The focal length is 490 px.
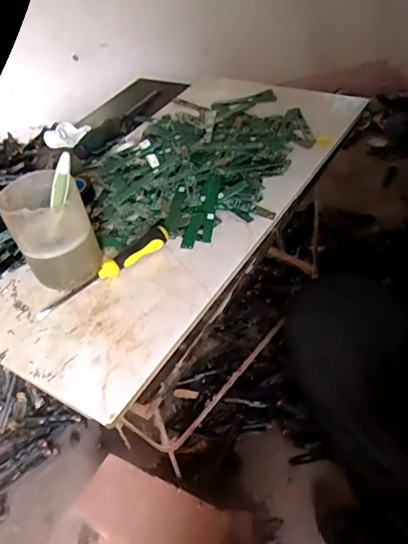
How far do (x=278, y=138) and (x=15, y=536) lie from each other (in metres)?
0.709

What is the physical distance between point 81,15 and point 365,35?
0.735 metres

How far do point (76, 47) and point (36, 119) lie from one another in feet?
0.797

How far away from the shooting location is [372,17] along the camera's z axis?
125.8 centimetres

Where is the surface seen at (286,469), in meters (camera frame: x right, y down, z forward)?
(0.131, 0.314, 0.767)

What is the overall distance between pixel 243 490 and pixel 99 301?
17.76 inches

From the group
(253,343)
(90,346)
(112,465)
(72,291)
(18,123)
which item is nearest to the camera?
(90,346)

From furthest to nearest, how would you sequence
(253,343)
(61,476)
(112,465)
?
(253,343)
(61,476)
(112,465)

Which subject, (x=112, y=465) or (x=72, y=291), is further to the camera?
(x=112, y=465)

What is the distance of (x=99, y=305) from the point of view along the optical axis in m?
0.487

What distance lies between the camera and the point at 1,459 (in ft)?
2.740

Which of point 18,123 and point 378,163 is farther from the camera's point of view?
point 18,123

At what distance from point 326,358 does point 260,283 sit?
55.9 cm

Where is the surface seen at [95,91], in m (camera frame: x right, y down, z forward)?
(-0.306, -0.507, 1.385)

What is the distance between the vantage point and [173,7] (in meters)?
1.282

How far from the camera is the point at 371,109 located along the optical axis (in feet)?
4.219

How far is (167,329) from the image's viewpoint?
17.93 inches

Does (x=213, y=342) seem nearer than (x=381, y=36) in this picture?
Yes

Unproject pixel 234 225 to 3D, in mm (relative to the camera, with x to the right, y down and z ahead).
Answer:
(35, -53, 550)

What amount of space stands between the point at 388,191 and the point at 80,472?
2.897 ft

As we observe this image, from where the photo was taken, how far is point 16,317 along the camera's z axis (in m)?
0.489

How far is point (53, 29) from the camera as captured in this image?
4.115ft

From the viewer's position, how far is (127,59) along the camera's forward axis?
1.355 meters
